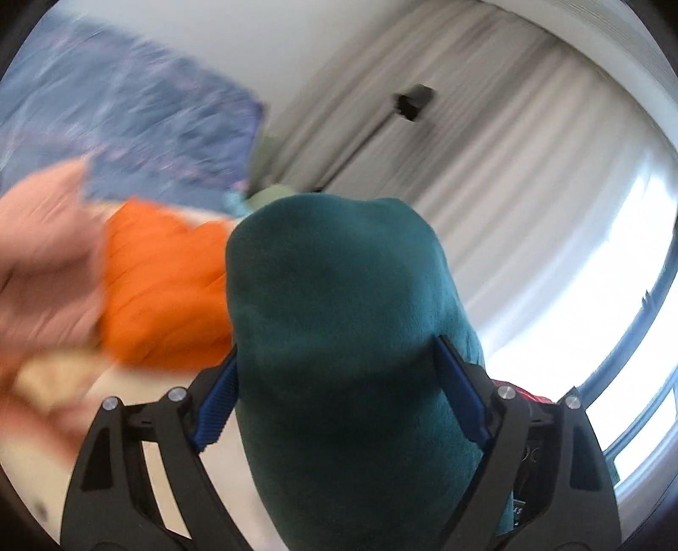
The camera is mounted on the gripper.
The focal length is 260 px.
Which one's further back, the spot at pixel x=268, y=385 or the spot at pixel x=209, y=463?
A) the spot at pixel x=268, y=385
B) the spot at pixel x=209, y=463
B
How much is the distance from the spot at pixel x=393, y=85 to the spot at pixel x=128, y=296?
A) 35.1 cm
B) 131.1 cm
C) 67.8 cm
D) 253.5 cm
B
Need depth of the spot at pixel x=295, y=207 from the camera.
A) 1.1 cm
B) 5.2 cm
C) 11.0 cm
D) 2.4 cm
C
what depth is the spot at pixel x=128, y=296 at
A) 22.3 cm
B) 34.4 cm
A
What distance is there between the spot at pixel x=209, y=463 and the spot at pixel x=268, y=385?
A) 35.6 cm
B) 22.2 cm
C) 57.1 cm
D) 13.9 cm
B
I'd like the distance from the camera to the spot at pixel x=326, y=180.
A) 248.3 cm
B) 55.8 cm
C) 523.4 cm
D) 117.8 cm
D
